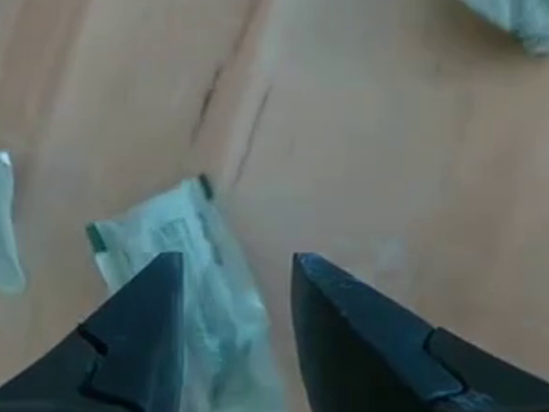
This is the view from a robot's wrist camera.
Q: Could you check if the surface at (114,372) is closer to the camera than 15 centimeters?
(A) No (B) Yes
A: (B)
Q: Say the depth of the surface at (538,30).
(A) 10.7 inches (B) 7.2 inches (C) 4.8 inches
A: (C)
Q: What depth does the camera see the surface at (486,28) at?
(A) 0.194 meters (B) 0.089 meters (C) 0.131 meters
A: (C)
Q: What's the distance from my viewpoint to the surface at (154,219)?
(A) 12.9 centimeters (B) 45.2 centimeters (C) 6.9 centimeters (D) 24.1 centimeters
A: (A)
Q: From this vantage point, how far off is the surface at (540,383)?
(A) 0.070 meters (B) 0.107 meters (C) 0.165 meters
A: (A)
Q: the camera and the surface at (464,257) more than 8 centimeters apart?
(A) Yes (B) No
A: (A)
